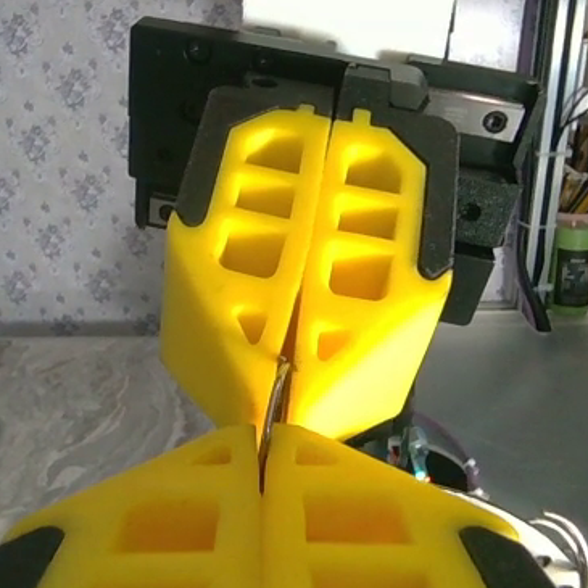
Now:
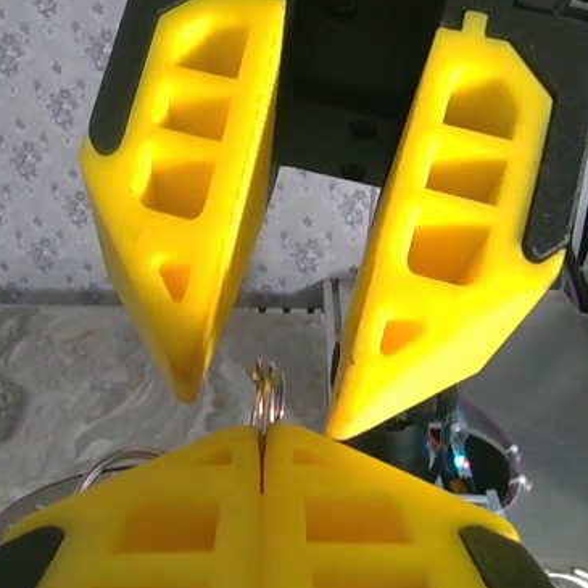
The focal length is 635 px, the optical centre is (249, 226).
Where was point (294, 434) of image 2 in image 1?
on the gripper
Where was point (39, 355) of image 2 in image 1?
[12, 386]
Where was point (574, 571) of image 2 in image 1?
hidden
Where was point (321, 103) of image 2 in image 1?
moved
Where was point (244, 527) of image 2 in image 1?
on the gripper
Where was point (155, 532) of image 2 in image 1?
on the gripper
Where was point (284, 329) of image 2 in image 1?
hidden
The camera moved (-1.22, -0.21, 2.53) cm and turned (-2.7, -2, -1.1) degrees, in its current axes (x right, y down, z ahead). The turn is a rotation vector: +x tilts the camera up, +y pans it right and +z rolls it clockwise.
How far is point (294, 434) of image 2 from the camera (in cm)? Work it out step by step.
Same point in image 1: it moves with the camera, so can't triangulate
Depth ≈ 8.5 cm
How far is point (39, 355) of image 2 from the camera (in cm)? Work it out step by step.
Same point in image 1: (12, 386)
Lens distortion: small
With the camera's turn undone = (12, 386) rotated by (2.7, 2, 1.1) degrees = (37, 349)
Disparity in y = 349 - 355 = -6 px, too small to triangulate
Depth ≈ 67.7 cm
